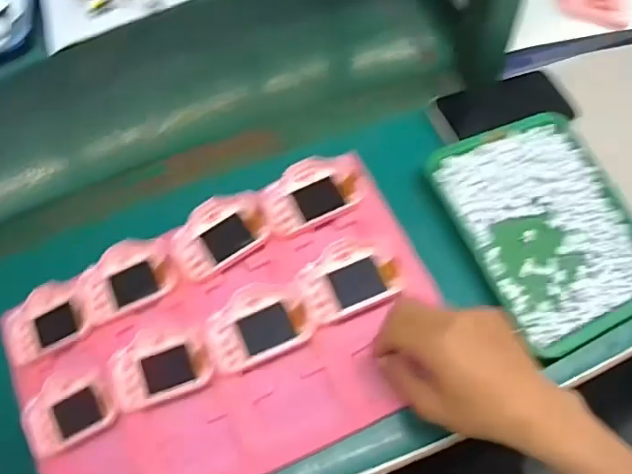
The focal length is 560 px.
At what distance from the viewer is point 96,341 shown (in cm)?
44.5

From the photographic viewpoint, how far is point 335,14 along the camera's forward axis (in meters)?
0.67

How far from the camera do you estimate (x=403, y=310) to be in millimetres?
382

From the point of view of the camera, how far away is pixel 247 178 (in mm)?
521

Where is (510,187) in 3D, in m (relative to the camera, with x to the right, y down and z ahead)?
(0.183, -0.048, 0.501)

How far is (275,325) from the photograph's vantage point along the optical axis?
449 millimetres

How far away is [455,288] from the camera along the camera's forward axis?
1.522ft

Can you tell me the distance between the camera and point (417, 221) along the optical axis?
0.49 meters

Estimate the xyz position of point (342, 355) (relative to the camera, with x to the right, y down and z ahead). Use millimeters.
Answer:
(21, 94, 435)

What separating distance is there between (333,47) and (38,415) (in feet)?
1.71

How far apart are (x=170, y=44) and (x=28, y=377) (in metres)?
0.45

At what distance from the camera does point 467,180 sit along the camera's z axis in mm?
496

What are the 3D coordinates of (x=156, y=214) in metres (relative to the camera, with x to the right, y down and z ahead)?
(-0.149, -0.021, 0.507)

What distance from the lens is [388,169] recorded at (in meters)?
0.52
